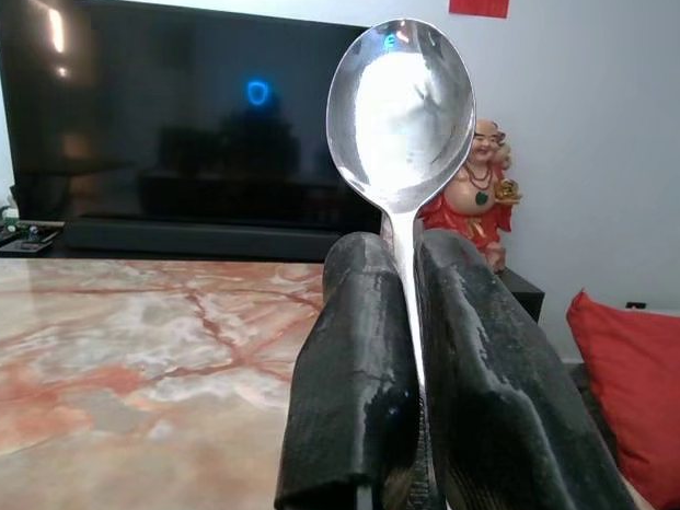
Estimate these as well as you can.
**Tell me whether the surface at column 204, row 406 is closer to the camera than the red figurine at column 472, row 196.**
yes

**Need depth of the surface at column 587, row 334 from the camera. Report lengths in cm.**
around 86.3 centimetres

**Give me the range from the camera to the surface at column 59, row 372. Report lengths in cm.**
around 41.4 centimetres

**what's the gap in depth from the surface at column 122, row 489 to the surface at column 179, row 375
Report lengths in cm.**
around 13.1 centimetres

